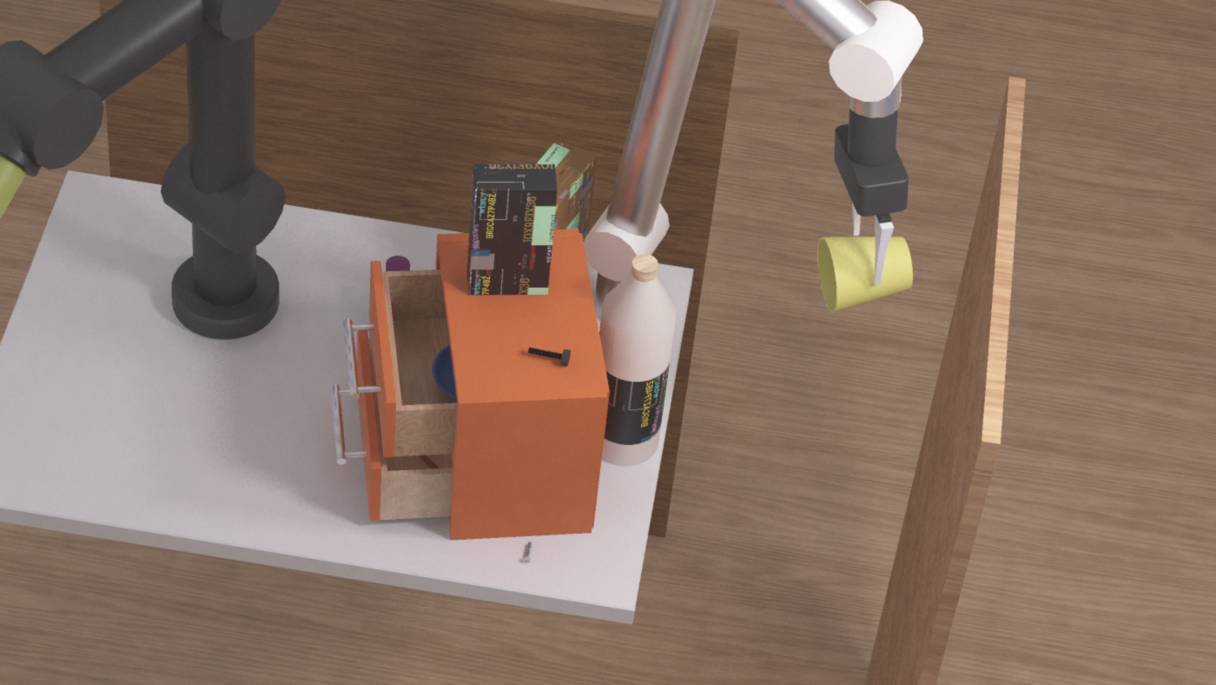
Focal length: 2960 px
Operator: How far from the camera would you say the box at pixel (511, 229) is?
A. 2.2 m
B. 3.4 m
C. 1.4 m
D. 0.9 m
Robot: B
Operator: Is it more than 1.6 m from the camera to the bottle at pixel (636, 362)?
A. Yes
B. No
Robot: A
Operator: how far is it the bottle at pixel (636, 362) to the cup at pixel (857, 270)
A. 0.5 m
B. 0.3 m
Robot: B
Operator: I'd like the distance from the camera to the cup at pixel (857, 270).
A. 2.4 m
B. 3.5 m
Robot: B
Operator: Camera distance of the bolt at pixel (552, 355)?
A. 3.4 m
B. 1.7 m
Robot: A
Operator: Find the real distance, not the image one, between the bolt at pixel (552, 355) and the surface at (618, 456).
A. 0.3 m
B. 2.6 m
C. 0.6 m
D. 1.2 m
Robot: A
